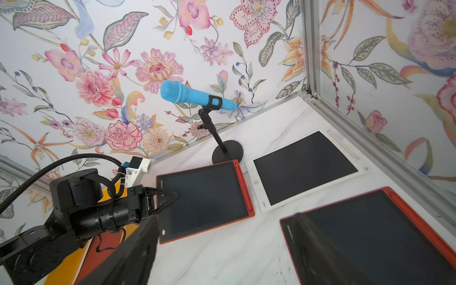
How far away is the white-framed tablet @ [320, 162] from the hand's fingertips?
Answer:
39.9 cm
How far away is the red tablet @ [212, 203] from the hand's fingertips?
Answer:
33.0 cm
